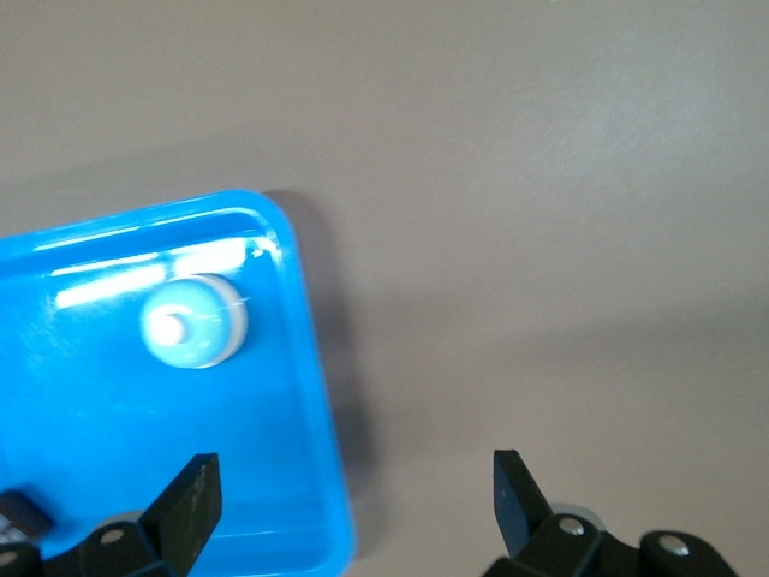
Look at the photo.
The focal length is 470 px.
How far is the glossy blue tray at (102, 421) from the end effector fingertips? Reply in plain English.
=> From the end effector fingertips to the glossy blue tray at (102, 421) it is 27.1 centimetres.
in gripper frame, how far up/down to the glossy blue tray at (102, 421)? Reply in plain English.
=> In the gripper frame, the vertical correction needed to align with the glossy blue tray at (102, 421) is 5.8 centimetres down.
